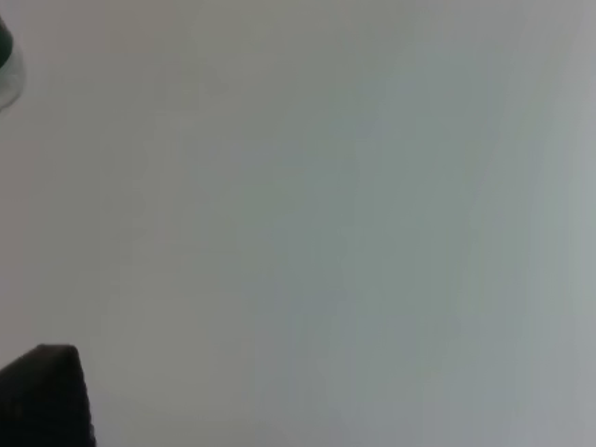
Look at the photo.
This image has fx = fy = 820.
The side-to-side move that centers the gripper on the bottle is 236 mm to the left.
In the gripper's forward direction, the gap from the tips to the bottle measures 367 mm.
